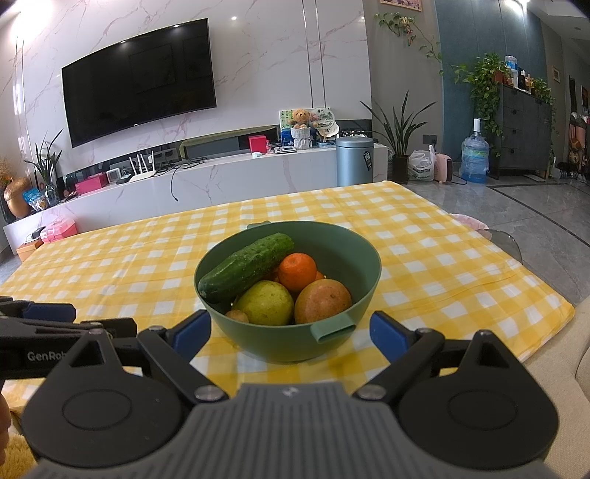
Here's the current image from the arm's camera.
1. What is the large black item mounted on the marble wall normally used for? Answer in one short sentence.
It is used for watching shows, films and other video.
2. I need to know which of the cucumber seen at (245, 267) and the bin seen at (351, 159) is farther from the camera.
The bin
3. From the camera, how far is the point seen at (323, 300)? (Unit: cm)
26 cm
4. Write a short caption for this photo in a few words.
Fresh produce on a checkered tablecloth
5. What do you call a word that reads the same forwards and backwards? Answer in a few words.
A palindrome
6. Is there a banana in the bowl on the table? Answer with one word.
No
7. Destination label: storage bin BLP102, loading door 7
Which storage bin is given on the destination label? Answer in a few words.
BLP102
